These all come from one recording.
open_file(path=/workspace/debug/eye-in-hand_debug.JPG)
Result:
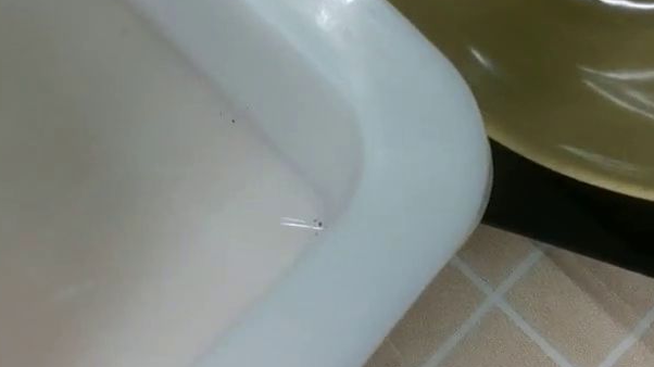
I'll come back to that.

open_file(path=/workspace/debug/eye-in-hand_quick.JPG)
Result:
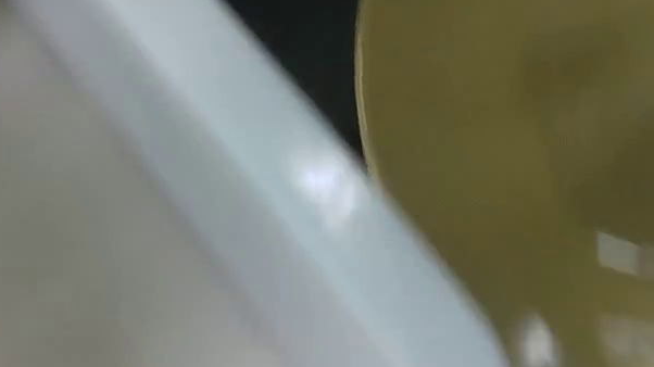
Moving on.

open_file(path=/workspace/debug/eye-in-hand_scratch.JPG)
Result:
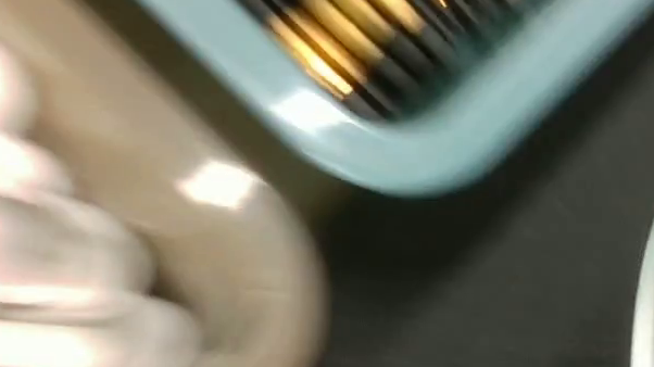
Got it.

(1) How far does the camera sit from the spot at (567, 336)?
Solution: ~33.8 cm
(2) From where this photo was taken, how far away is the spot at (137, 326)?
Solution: ~29.4 cm
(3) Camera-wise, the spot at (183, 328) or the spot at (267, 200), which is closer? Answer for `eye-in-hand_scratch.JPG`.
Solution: the spot at (267, 200)
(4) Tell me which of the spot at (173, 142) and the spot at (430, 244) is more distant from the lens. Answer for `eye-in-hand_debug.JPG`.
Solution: the spot at (173, 142)
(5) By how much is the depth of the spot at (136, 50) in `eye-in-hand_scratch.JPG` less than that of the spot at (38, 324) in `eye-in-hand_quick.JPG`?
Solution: 9.4 cm
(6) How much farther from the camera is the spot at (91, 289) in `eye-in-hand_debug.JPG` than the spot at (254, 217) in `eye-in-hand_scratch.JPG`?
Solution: 6.7 cm
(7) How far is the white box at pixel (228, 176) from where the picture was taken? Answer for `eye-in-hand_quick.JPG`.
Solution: ~22.6 cm
